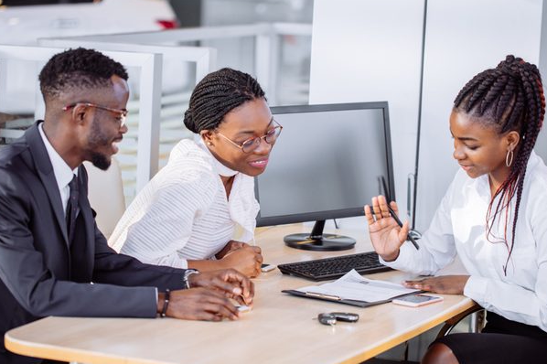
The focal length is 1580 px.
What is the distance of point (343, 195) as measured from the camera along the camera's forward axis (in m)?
5.21

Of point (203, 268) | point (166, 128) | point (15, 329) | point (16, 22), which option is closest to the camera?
point (15, 329)

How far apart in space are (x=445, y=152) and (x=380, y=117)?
306mm

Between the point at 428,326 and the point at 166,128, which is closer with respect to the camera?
the point at 428,326

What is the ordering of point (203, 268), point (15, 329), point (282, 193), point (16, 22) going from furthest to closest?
point (16, 22), point (282, 193), point (203, 268), point (15, 329)

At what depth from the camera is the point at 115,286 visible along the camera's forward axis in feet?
11.3

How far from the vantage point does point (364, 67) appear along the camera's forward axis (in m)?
5.70

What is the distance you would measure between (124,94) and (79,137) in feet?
0.56

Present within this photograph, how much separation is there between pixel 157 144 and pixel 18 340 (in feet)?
6.98

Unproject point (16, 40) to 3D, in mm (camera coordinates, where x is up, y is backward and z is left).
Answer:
(1139, -12761, 2069)

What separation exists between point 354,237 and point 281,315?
178cm

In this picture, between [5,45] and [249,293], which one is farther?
[5,45]

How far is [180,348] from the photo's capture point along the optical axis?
3124 mm

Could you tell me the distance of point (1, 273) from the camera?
3.37m

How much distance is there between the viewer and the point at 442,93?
5547 millimetres

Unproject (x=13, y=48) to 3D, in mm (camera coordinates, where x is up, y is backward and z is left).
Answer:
(446, -5266, 866)

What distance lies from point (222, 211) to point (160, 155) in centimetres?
293

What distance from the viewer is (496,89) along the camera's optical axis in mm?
4103

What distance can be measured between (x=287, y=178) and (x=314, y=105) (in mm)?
267

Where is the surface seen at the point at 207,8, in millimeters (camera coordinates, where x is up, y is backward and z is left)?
(2055, -18781, 786)

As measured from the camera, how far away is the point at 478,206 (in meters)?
4.30

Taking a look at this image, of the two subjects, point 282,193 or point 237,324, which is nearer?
point 237,324

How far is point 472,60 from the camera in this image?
5.49m
